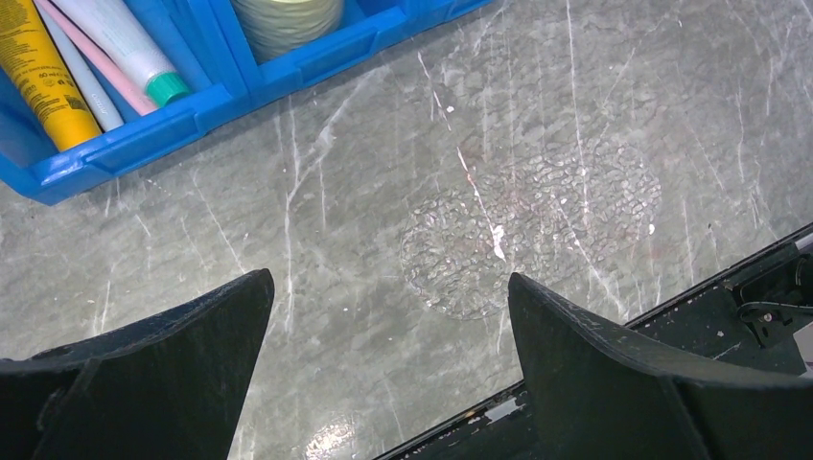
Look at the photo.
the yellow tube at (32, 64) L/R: Left.
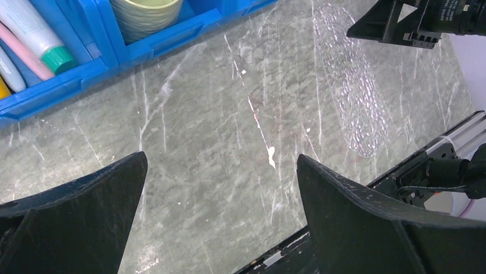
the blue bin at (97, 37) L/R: Left.
